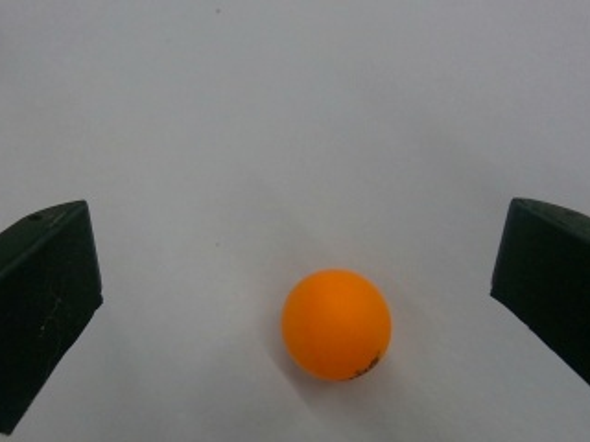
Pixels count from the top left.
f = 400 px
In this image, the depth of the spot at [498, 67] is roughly 22.0 centimeters.
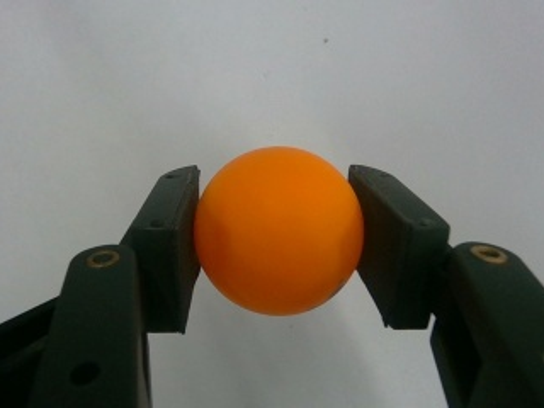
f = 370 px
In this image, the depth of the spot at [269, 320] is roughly 19.7 centimeters.
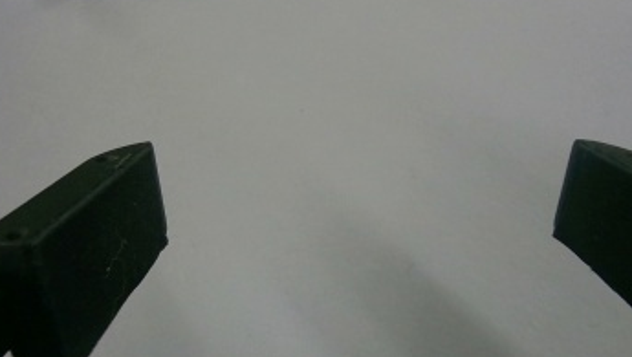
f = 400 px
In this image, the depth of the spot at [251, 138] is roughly 20.5 centimeters.
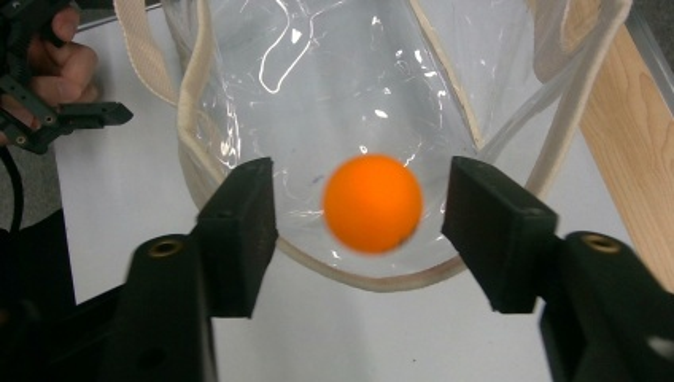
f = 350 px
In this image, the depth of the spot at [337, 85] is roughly 33.2 centimeters.
